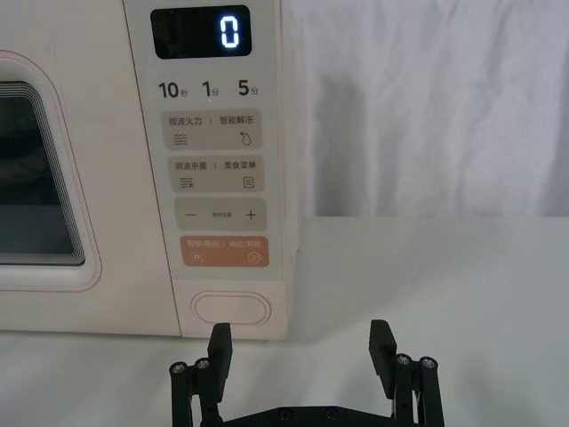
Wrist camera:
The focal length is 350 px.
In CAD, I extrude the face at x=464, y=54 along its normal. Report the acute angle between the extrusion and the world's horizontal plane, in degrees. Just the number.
1
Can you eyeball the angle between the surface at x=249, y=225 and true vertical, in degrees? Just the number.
1
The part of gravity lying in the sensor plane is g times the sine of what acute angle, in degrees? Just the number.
67
